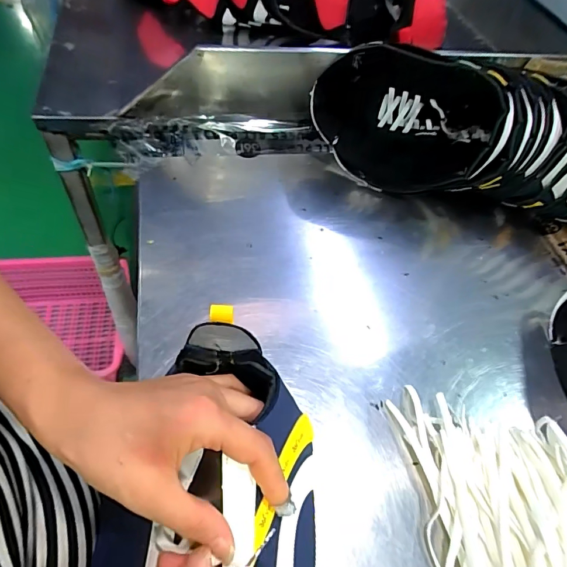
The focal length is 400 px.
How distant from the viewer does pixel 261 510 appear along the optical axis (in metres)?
0.24

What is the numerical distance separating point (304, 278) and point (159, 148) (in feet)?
0.93

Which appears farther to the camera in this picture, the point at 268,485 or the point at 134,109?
the point at 134,109

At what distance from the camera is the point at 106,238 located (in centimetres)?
71.7

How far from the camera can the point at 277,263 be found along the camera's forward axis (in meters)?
0.43

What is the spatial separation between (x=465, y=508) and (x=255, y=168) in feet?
1.41

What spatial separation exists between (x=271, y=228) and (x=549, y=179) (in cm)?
32.7

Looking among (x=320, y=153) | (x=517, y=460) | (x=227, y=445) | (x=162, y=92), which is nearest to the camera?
(x=227, y=445)

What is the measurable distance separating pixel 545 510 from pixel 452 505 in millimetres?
62

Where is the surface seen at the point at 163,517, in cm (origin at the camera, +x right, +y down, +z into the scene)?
(-6.2, 12.2, 20.8)

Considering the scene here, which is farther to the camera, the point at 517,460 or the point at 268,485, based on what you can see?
the point at 517,460

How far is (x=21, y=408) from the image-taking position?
216mm

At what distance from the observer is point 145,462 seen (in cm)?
20.9

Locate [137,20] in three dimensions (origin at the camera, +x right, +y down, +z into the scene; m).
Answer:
(-0.281, -0.504, 0.767)

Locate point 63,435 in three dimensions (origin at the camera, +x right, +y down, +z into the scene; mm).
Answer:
(-115, 79, 210)

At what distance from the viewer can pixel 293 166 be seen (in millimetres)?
552

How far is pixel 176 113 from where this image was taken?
0.53 metres

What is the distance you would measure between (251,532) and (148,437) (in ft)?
0.28

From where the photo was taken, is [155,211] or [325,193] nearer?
[155,211]

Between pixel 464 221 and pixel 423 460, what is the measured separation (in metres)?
0.35

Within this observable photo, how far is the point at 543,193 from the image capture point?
476 mm

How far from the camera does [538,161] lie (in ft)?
1.51

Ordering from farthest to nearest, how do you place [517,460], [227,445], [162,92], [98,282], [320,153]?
1. [98,282]
2. [320,153]
3. [162,92]
4. [517,460]
5. [227,445]
